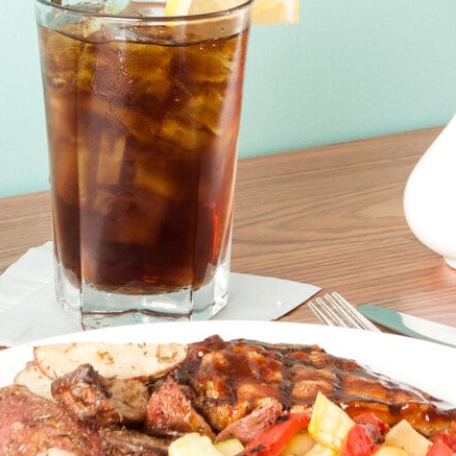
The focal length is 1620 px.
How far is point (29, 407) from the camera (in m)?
0.564
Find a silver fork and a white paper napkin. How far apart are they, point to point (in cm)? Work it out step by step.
Silver fork: at (339, 312), depth: about 68.8 cm
White paper napkin: at (45, 317), depth: about 69.3 cm
Gap across the image: about 12.5 cm
Depth gap = 69.3 - 68.8 = 0.5 cm
Total distance = sqrt(gap across the image^2 + depth gap^2) = sqrt(12.5^2 + 0.5^2) = 12.5 cm
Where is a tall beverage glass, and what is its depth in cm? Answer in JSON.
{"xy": [138, 144], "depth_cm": 65.6}
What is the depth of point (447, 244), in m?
0.742
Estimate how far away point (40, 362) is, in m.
0.593
